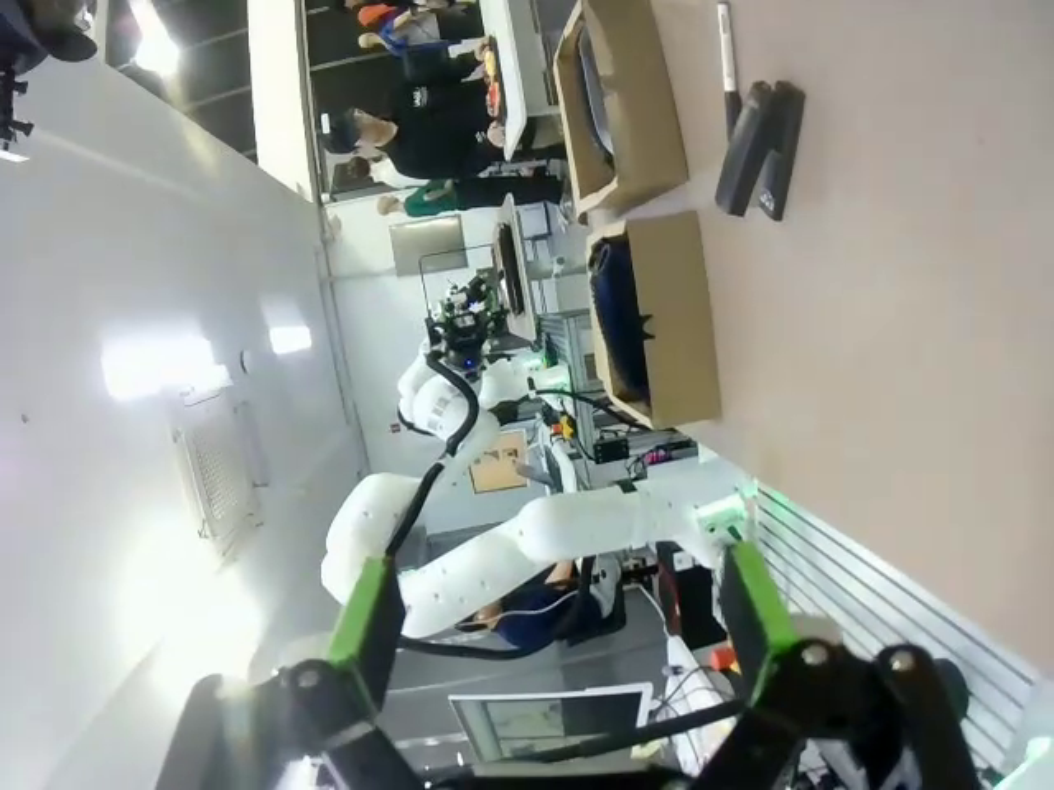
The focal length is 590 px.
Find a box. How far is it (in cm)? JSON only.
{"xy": [664, 242], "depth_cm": 62.5}
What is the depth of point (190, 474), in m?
2.74
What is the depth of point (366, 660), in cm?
11.8
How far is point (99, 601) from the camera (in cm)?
183.3
